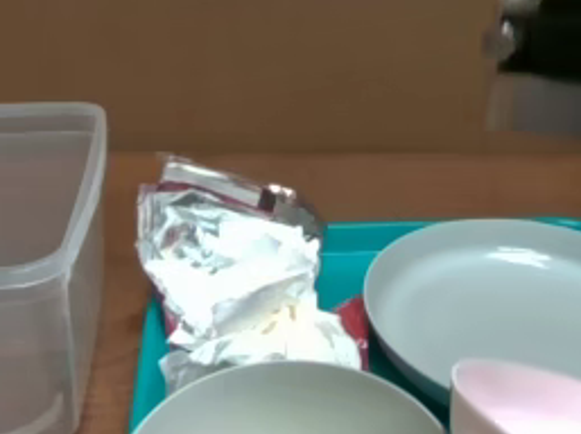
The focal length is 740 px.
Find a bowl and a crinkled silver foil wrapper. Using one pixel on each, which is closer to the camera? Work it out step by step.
Bowl: pixel (297, 403), depth ≈ 30.3 cm
Crinkled silver foil wrapper: pixel (231, 233), depth ≈ 38.8 cm
Comparison: 30.3 < 38.8
Closer: bowl
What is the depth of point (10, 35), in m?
0.575
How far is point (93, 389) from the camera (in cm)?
35.8
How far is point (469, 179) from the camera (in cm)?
58.2
